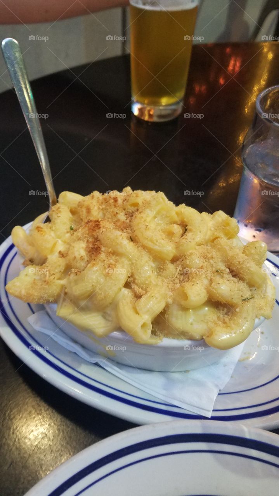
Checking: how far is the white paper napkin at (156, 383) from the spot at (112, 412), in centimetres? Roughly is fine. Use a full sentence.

In the real scene, the white paper napkin at (156, 383) and the spot at (112, 412) are separated by 4 centimetres, point to point.

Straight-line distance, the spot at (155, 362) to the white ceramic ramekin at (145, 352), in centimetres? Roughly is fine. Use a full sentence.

A straight line from the spot at (155, 362) to the white ceramic ramekin at (145, 352) would be 1 centimetre long.

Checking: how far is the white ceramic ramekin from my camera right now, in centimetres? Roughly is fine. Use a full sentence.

The camera's distance to the white ceramic ramekin comes out to 35 centimetres.

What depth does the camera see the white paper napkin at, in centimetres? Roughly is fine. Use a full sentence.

The white paper napkin has a depth from the camera of 35 centimetres.

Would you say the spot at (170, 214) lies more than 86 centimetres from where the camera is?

no

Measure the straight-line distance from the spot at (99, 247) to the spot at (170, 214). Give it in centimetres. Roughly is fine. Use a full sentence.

The spot at (99, 247) and the spot at (170, 214) are 6 centimetres apart.

